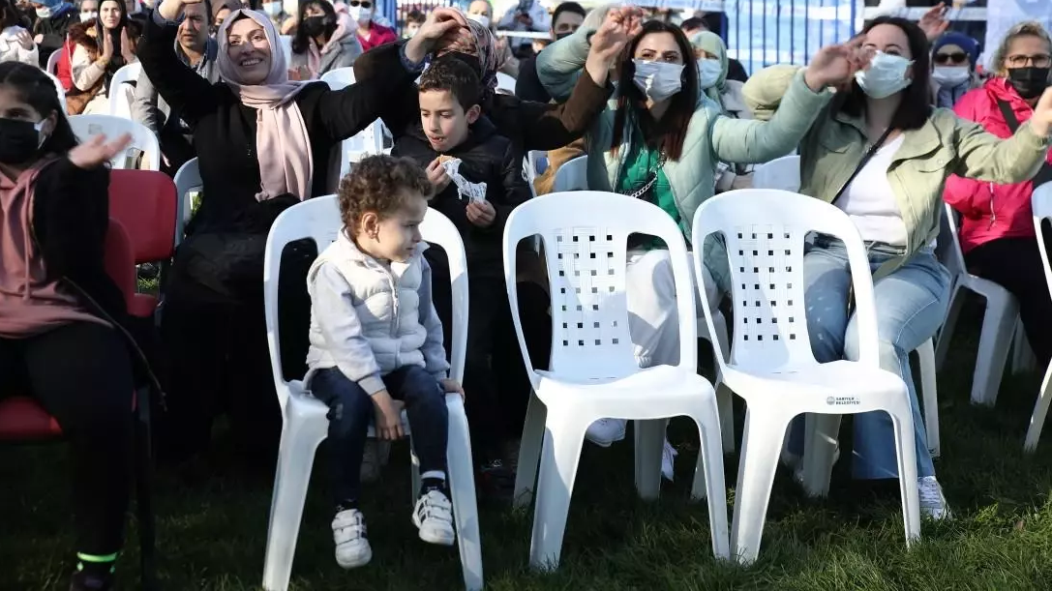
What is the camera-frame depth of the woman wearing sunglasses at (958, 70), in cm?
693.0
